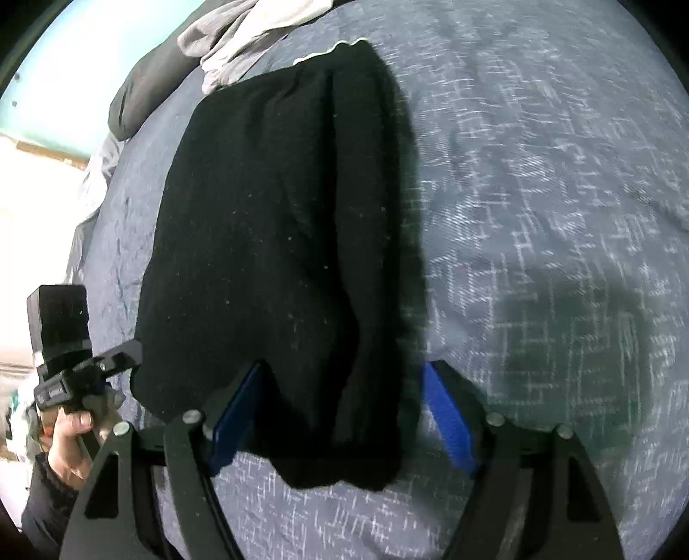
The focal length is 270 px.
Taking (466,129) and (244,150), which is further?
(244,150)

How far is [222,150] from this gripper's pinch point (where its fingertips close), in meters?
0.161

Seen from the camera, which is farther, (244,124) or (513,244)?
(244,124)

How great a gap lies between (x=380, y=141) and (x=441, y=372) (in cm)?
10.5

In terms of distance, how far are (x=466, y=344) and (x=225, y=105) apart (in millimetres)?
248

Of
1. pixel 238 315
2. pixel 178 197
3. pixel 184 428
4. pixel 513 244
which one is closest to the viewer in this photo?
pixel 184 428

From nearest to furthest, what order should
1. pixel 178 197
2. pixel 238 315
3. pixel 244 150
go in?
1. pixel 238 315
2. pixel 244 150
3. pixel 178 197

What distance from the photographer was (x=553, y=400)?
0.228 ft

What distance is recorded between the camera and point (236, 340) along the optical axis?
11.4 centimetres

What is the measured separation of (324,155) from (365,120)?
0.030 m

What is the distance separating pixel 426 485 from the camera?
0.085m

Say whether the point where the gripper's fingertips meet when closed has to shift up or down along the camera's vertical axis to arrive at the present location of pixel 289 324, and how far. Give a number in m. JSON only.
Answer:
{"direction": "up", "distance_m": 0.025}

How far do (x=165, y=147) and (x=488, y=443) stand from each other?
0.566 m

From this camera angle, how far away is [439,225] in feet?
0.361

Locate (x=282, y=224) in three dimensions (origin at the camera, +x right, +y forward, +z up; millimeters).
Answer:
(-26, 110, 30)

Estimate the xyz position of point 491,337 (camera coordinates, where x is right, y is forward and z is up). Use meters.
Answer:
(0.056, 0.089, -0.016)

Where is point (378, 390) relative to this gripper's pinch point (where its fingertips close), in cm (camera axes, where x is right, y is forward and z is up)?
(1.2, -3.5, 0.1)

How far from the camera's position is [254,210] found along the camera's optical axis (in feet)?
0.393

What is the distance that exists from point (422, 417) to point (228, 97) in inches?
10.74

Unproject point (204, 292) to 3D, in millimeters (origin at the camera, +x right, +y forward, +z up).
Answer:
(-73, 126, 1)

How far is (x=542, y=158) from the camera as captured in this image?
8.7 centimetres

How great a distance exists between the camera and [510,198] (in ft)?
0.309

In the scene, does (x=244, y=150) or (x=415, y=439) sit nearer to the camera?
(x=415, y=439)

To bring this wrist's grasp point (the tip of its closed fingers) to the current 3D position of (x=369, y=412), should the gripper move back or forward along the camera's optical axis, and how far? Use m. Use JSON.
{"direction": "back", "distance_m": 0.038}

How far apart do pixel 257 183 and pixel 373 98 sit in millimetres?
79

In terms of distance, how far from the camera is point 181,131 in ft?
1.079

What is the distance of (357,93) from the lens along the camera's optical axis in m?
0.120
